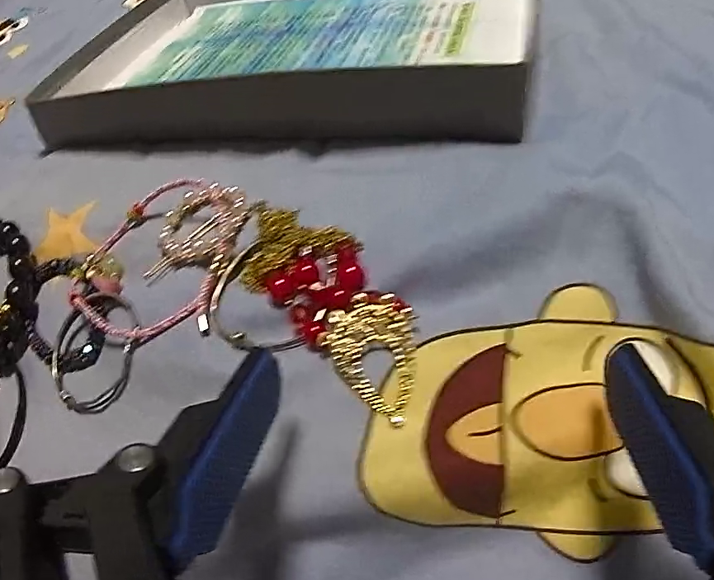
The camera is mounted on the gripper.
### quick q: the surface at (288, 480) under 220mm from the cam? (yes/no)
Yes.

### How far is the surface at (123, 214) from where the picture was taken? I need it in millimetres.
Around 220mm.

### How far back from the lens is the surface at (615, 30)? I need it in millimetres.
Around 237mm.

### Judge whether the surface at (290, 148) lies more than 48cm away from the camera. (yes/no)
No.

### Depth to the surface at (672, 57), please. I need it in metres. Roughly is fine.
Around 0.21m.

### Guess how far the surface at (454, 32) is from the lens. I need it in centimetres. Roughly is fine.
Around 26cm.

